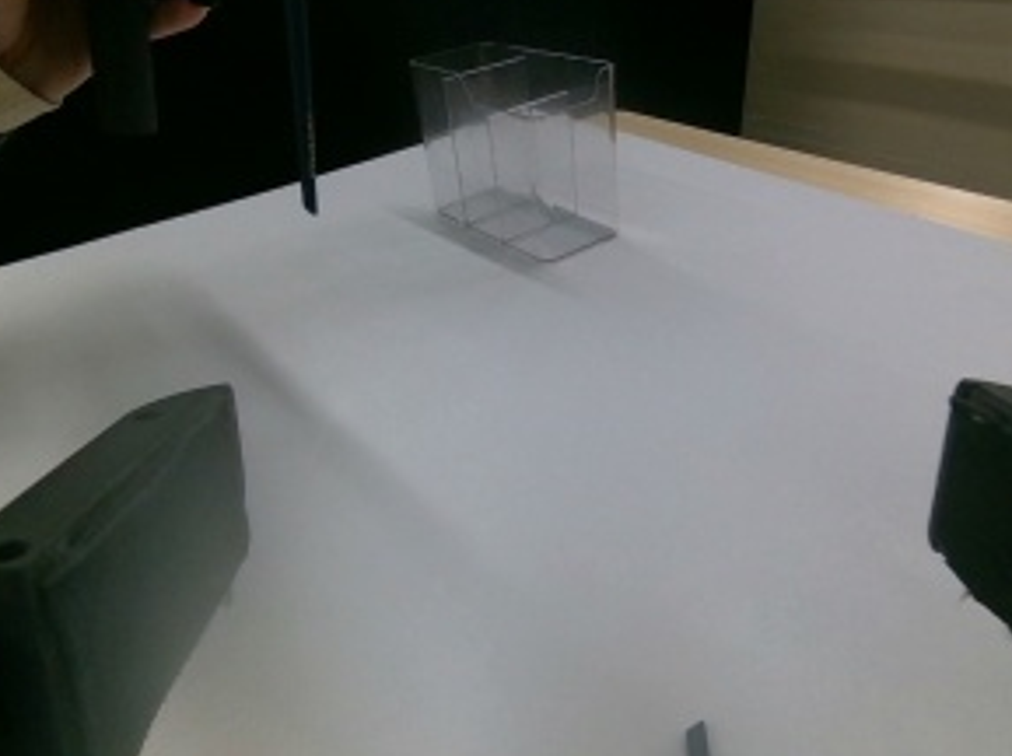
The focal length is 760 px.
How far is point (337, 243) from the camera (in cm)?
50.3
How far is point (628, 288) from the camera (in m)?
0.408
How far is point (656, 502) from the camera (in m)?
0.273
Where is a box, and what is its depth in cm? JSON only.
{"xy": [516, 148], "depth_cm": 41.6}
